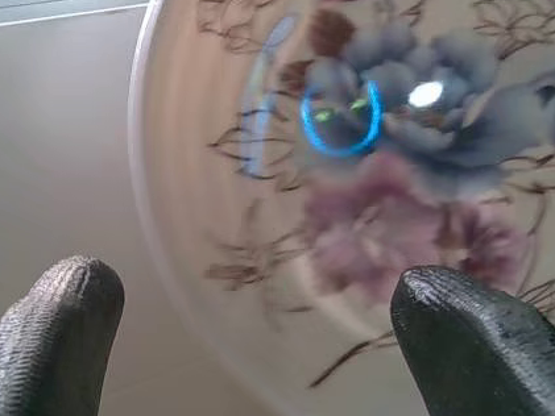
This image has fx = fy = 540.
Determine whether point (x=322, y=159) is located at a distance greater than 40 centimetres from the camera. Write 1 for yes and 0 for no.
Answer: 0
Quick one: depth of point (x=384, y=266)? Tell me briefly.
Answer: Point (x=384, y=266) is at a depth of 21.3 centimetres.
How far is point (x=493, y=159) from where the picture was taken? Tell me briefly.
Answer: Along the camera's viewing axis, point (x=493, y=159) is 21.1 centimetres out.
